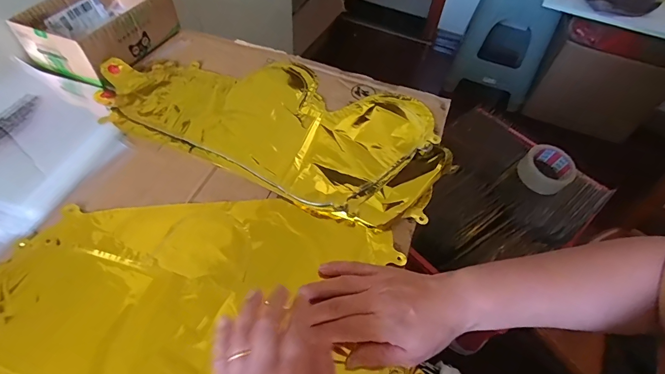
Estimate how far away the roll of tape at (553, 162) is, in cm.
77.3
